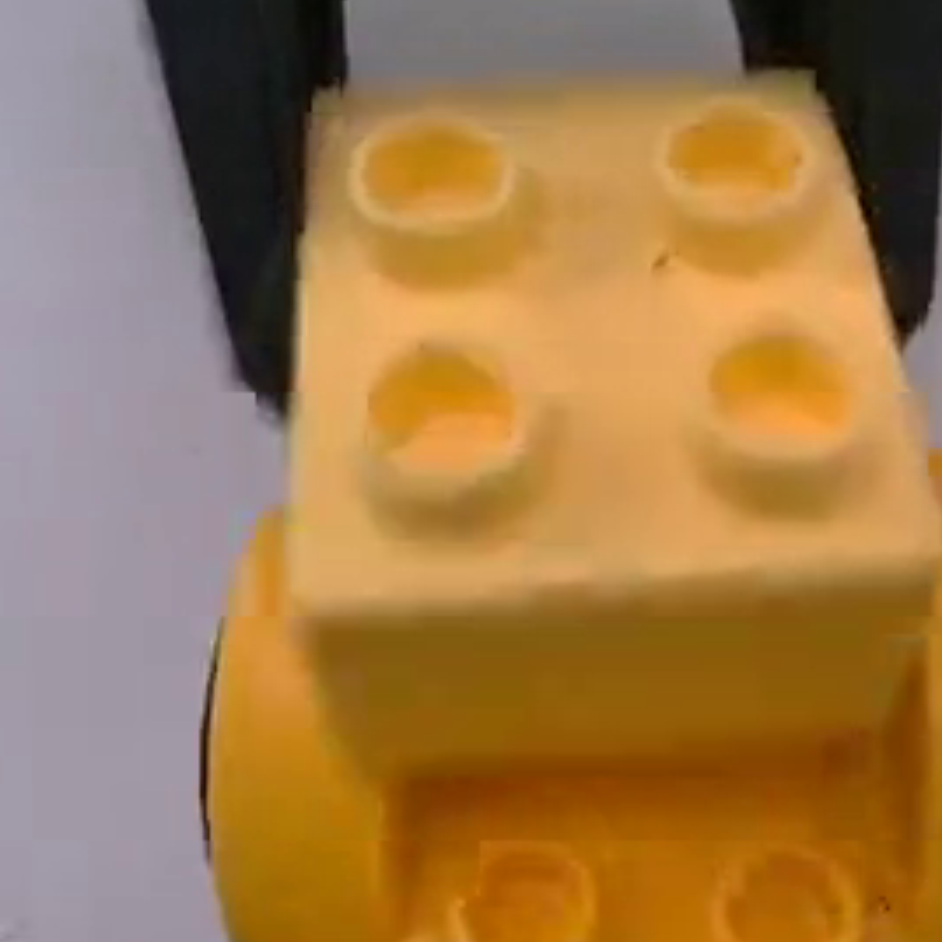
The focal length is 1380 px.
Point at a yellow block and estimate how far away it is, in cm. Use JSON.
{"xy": [614, 502], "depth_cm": 6.6}
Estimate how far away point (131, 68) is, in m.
0.174
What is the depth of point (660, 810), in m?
0.080
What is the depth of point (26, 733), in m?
0.119
